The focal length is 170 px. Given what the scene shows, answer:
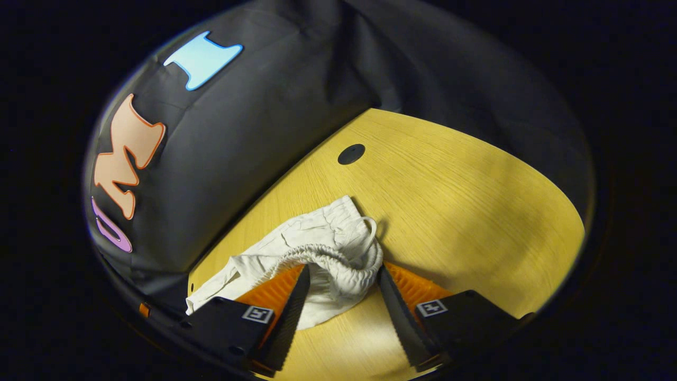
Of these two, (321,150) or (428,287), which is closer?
(428,287)

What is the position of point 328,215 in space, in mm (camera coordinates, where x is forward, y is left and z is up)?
(219, 14, -29)

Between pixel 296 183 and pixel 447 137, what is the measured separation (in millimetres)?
293

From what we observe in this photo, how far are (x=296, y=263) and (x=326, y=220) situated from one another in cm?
8.7

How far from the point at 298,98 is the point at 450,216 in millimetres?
380

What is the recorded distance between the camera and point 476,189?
138 millimetres

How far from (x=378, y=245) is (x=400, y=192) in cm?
8.3

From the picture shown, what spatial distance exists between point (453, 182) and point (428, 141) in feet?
0.305

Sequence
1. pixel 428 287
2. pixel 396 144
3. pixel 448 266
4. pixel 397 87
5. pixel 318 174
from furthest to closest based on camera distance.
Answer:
pixel 397 87 → pixel 318 174 → pixel 396 144 → pixel 448 266 → pixel 428 287

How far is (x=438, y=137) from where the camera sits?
20.9 cm

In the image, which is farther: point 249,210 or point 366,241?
point 249,210

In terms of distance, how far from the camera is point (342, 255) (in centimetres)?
13.2

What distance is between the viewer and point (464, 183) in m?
0.151

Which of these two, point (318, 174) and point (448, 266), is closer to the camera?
point (448, 266)

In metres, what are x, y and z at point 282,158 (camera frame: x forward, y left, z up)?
(0.388, 0.137, 0.101)

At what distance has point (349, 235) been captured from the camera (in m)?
0.173

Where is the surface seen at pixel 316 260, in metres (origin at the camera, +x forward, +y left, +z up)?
(0.130, 0.019, -0.061)

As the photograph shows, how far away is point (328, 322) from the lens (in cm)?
12.9

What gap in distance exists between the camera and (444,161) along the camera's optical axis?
0.597 feet

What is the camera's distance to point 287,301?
3.08 inches

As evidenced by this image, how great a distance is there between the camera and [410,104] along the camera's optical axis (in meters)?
0.415

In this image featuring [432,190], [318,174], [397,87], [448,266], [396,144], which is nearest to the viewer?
[448,266]

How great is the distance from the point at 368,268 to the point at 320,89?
405mm
